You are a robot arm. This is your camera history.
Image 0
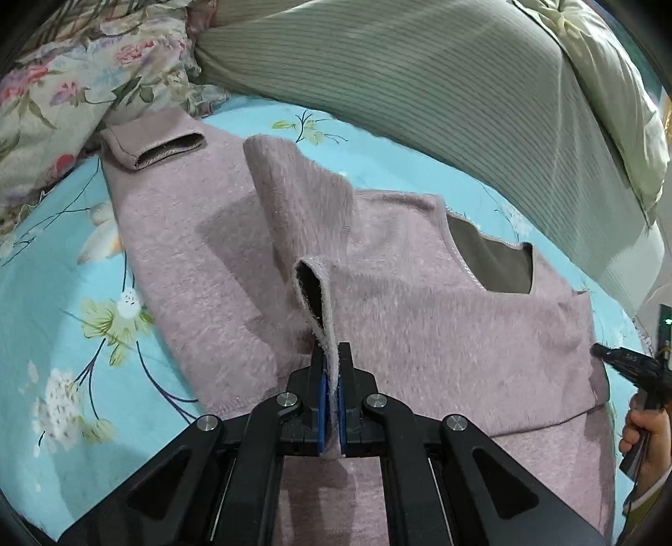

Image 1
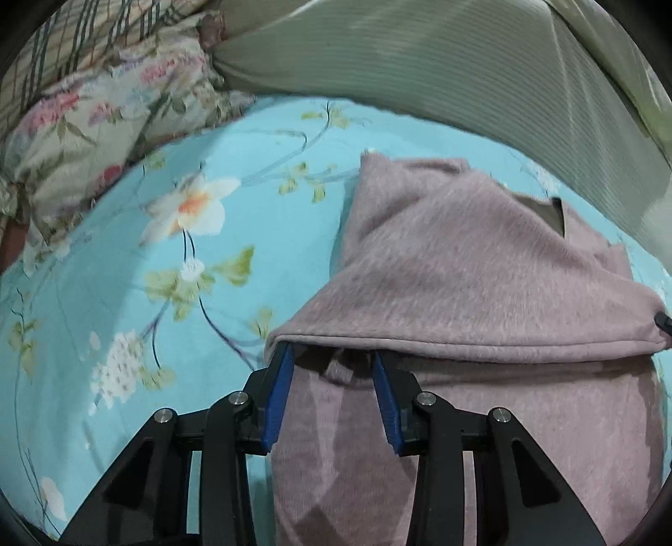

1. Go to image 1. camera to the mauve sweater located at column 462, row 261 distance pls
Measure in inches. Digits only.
5.1
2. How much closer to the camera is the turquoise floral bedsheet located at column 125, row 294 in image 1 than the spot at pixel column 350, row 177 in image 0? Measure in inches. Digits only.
4.0
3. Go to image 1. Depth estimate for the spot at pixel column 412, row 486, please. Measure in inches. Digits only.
3.5
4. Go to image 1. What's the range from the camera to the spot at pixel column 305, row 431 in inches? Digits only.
4.2
